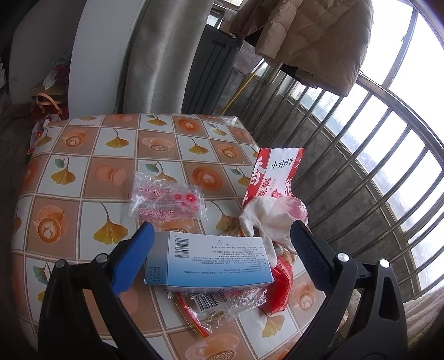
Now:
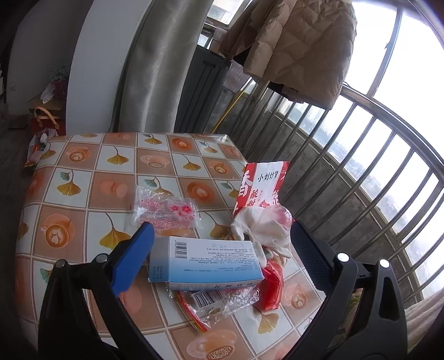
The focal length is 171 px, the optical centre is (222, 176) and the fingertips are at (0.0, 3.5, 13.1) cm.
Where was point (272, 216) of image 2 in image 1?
[284, 208]
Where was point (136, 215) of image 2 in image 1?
[134, 205]
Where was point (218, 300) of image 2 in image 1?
[222, 303]
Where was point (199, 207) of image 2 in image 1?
[205, 195]
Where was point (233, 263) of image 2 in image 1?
[240, 263]
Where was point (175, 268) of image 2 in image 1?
[174, 269]
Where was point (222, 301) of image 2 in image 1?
[226, 304]
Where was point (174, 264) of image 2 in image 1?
[174, 264]
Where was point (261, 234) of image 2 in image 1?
[272, 228]
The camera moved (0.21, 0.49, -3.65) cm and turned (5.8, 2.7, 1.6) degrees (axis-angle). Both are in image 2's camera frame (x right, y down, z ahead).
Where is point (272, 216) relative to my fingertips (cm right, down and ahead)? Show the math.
In image 1: (284, 208)
Lens distortion: small
With the camera's turn undone = (284, 208) rotated by (-5.8, -2.7, -1.6) degrees = (277, 224)
Shift in y = 224 - 216 = 8 px, too small to triangulate
Estimated depth ≈ 30.2 cm
Right of the camera ≈ 9.3 cm
Down from the camera ≈ 7.3 cm
Offset = (right, down, depth) - fingertips = (9.3, 7.3, 30.2) - (0.0, 3.5, 13.1) = (9.3, 3.8, 17.1) cm
If I closed now, would that point be between the fingertips? no
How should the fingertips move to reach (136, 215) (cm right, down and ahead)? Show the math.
In image 1: (134, 205)
Lens distortion: too large to triangulate
Estimated depth ≈ 25.9 cm
Right of the camera ≈ -14.7 cm
Down from the camera ≈ 6.6 cm
Offset = (right, down, depth) - fingertips = (-14.7, 6.6, 25.9) - (0.0, 3.5, 13.1) = (-14.7, 3.1, 12.8) cm
If I closed now, would that point be between the fingertips? no
